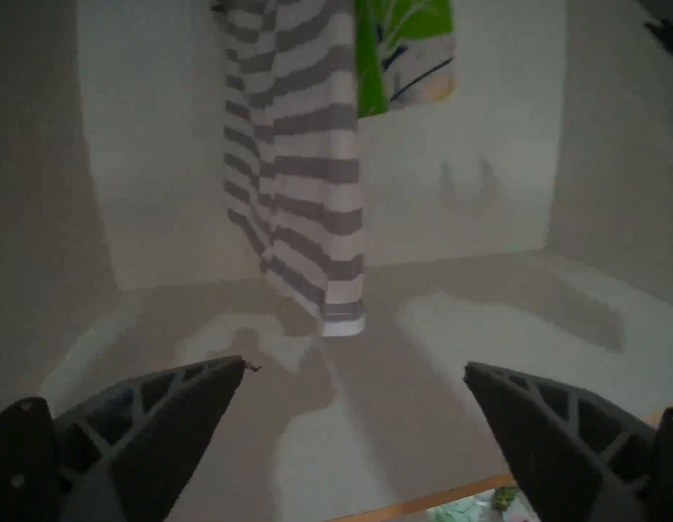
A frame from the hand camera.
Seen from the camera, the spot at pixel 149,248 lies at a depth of 646 mm.
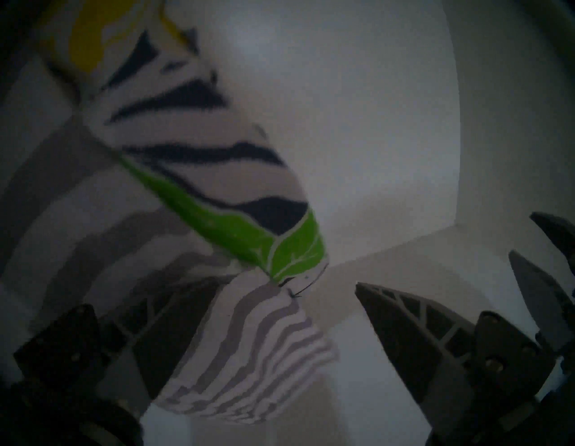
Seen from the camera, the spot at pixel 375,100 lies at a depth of 421 mm.
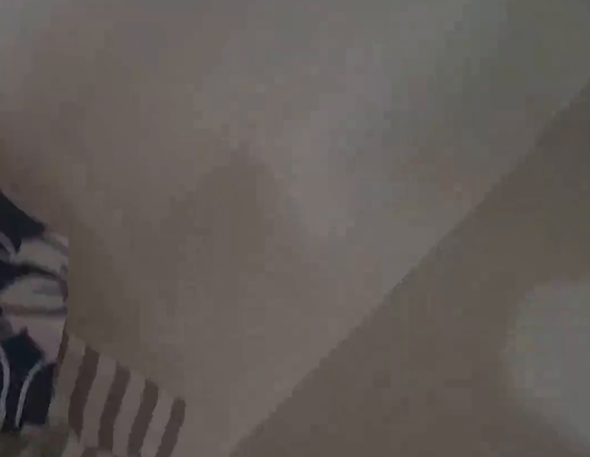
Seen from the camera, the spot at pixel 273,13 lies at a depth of 566 mm.
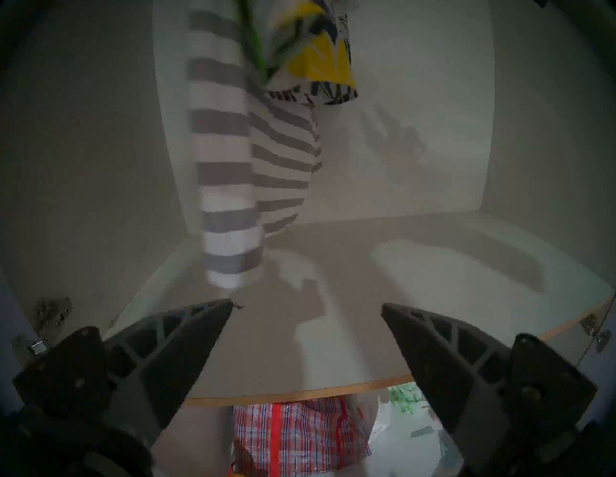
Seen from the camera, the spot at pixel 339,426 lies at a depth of 682 mm.
